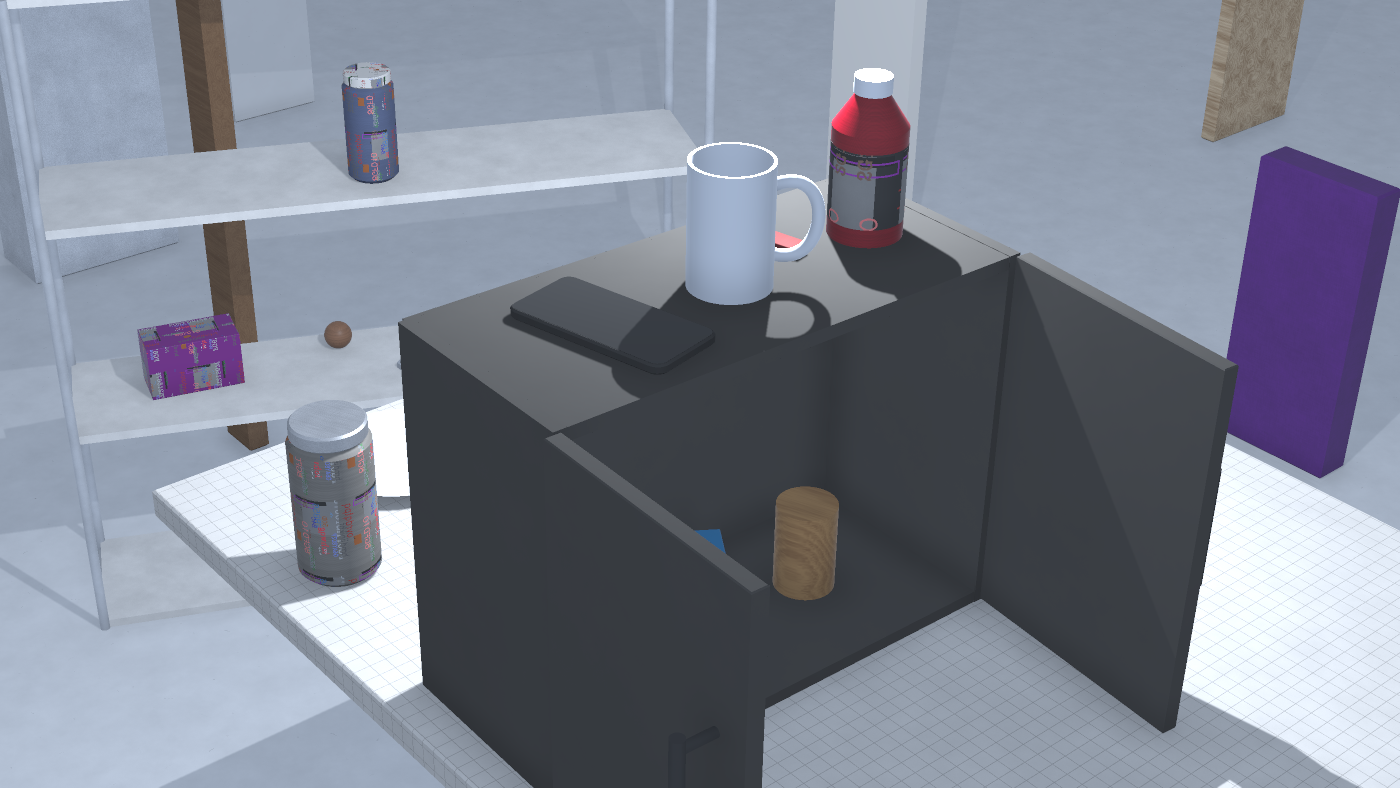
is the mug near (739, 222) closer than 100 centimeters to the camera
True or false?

False.

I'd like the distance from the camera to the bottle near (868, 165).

150 centimeters.

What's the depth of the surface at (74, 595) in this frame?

287 centimeters.

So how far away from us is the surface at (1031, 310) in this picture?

153 centimeters.

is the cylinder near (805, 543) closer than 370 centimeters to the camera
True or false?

True.

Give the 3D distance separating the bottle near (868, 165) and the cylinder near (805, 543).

33 centimeters.

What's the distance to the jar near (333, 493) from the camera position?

164 centimeters.

